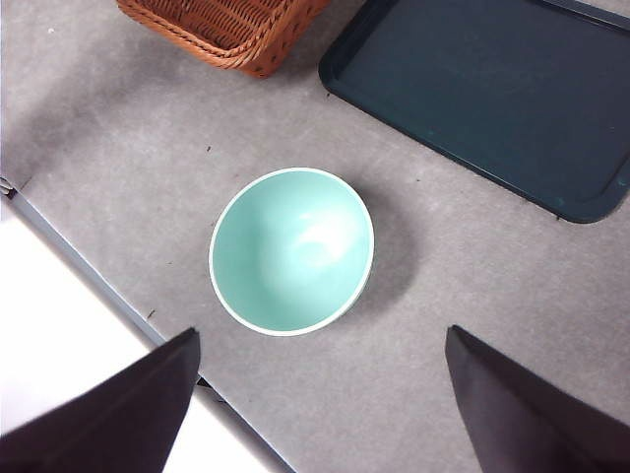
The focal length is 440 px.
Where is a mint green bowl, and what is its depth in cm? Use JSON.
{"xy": [292, 251], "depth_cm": 35.9}
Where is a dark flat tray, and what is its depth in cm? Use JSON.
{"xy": [492, 94], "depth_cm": 35.6}
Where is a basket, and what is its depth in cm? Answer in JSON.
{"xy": [221, 30], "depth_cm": 45.1}
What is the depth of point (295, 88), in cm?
41.3
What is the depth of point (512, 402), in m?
0.09
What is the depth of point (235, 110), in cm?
42.4
